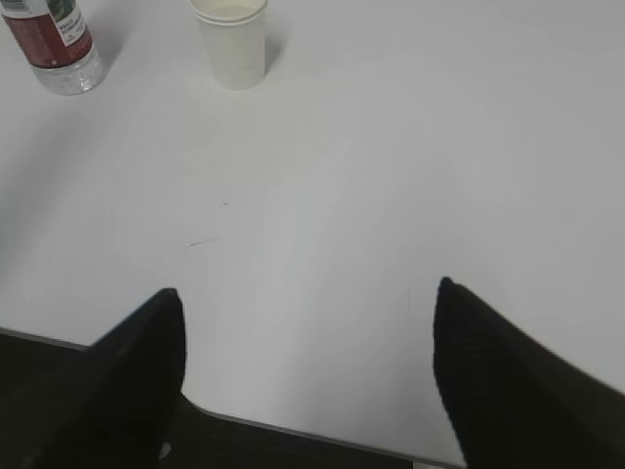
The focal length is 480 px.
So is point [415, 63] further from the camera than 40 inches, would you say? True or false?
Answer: False
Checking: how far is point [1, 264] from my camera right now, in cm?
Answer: ~37.3 centimetres
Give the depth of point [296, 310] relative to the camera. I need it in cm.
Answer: ~35.4 centimetres
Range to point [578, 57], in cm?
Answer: ~51.2 centimetres
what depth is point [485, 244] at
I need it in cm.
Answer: ~38.6 centimetres
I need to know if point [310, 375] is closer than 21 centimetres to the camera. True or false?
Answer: False
